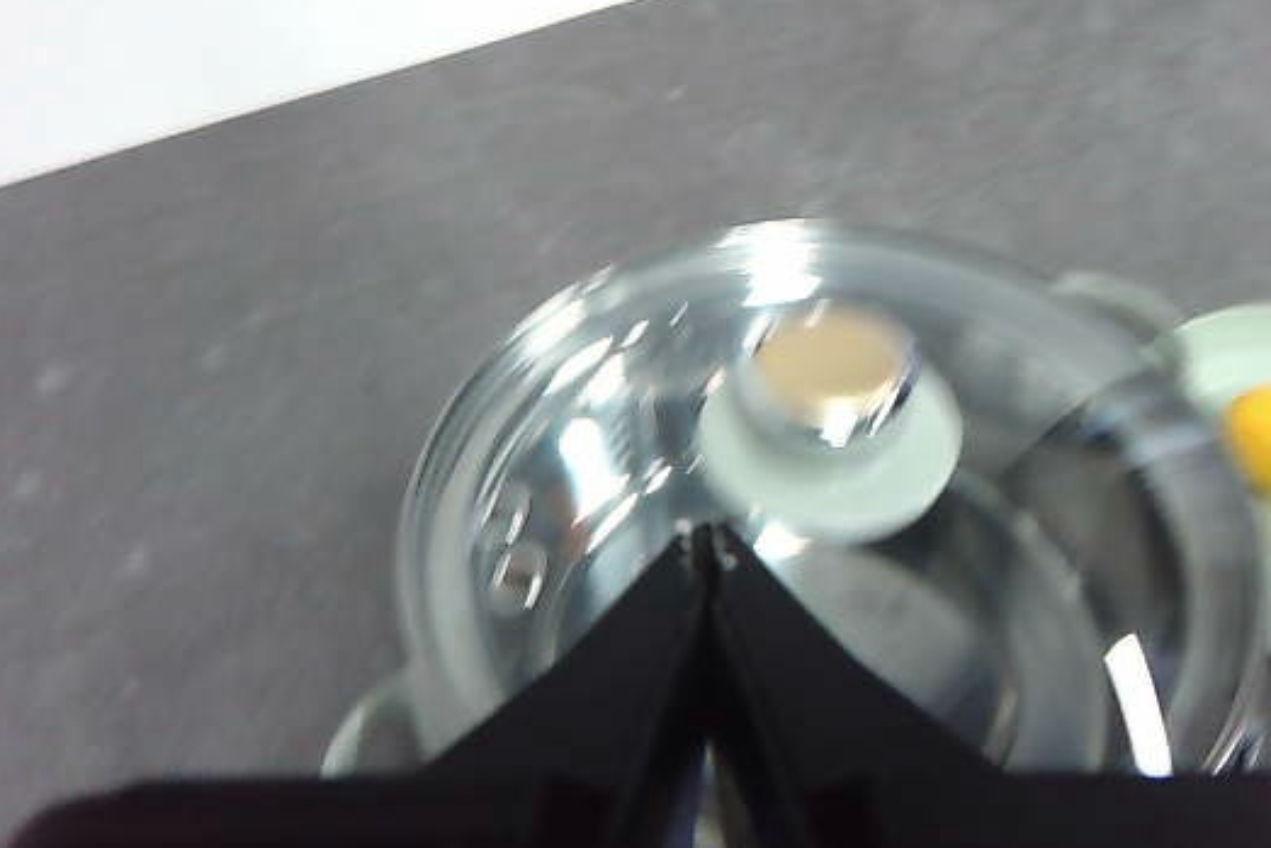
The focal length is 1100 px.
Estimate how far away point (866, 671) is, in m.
0.094
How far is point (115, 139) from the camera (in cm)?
71.2
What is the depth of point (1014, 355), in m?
0.377
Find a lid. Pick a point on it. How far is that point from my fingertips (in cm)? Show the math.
Where the fingertips would meet: at (714, 604), depth ≈ 12.3 cm
Lid: at (749, 397), depth ≈ 28.3 cm
Ahead = object depth − fingertip depth = 28.3 − 12.3 = 16.0 cm
Right of the fingertips ≈ 1.0 cm
Down from the fingertips ≈ -1.5 cm
Straight-line distance = √(ahead² + right² + down²) = √(16.0² + 1.0² + (-1.5)²) = 16.1 cm
